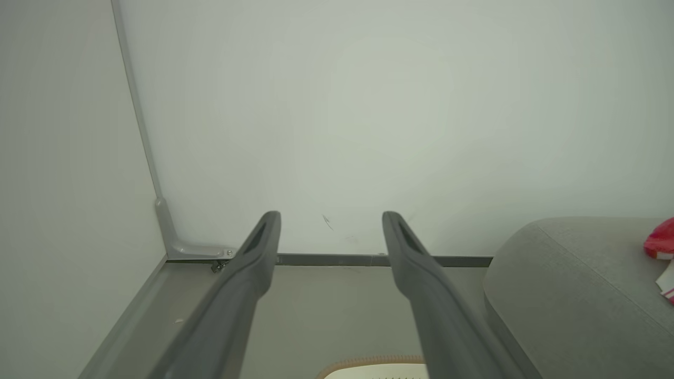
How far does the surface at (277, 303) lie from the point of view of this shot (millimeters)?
738 millimeters.

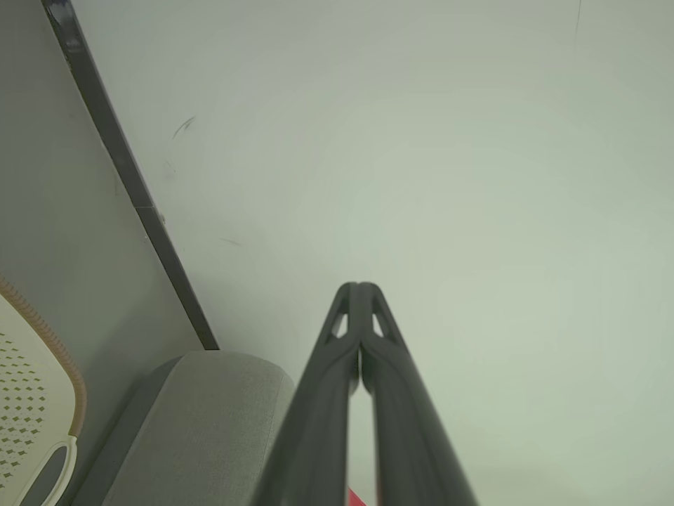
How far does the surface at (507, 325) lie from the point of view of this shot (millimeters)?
713 millimeters.

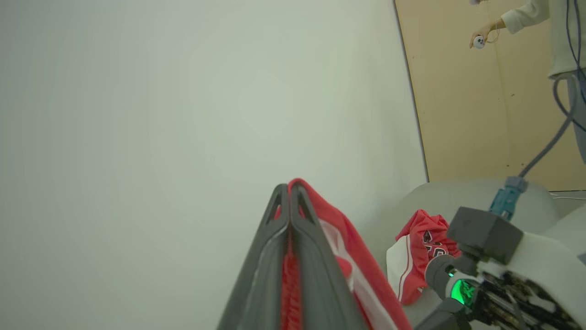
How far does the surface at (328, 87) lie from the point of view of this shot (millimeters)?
992 millimeters.

